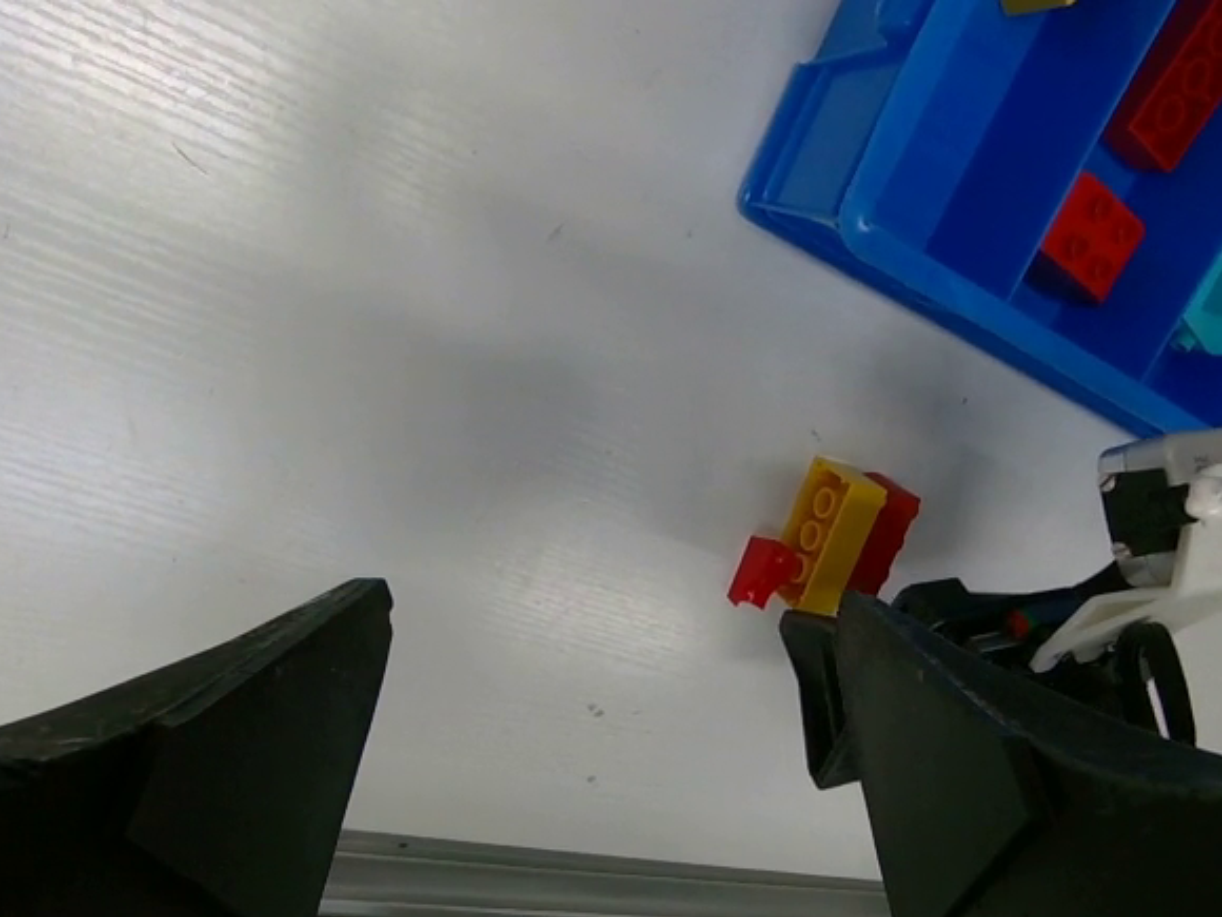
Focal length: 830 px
is the yellow lego at (839, 504) less than 3 inches across
Yes
The yellow lego at (839, 504) doesn't move. Which way, right or left, does the red lego at (1092, 241) need to travel in the image to reach it?
Left
Judging by the image, which way, down or up, should the red lego at (1092, 241) go to reach the yellow lego at (839, 504)?
Down
